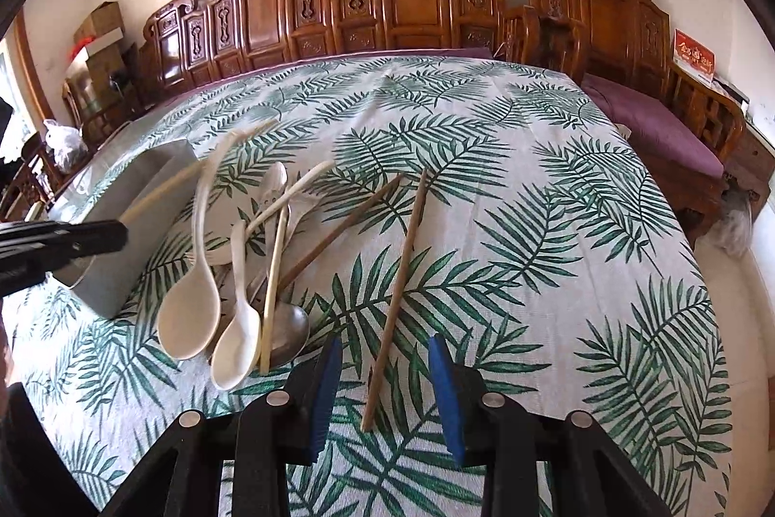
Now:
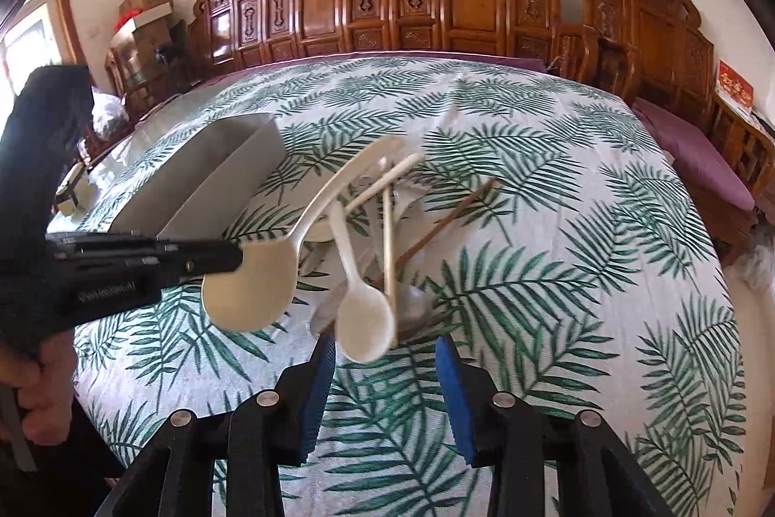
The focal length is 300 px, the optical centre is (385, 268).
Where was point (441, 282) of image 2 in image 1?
[330, 298]
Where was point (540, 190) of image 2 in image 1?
[455, 181]
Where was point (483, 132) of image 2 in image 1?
[400, 127]
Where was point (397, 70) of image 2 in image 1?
[326, 75]
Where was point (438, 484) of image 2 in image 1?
[329, 514]
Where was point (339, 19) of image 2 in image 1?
[283, 29]
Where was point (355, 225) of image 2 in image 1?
[253, 245]
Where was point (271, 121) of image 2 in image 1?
[186, 147]
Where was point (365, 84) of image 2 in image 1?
[291, 93]
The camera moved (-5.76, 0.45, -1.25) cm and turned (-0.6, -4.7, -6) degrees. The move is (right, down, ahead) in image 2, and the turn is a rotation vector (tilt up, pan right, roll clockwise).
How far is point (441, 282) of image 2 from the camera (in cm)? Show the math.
Same point in image 1: (330, 298)
Lens distortion: small
Corrected for the turn = (330, 298) rotated by (0.6, 4.7, 6) degrees = (352, 290)
Shift in x = 352 - 441 = -89 px
Pixels from centre = 352 - 385 = -33 px
Depth = (focal length · move right - pixels from centre · move ahead) / shift = (300 · (-5.76) - (-33) · (-1.25)) / (-89) = (-1728 - 41.25) / (-89) = -1769.25 / (-89) = 19.9 cm
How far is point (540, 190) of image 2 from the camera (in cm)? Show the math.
Same point in image 1: (455, 181)
Lens distortion: too large to triangulate
Depth by eye ≈ 24.4 cm
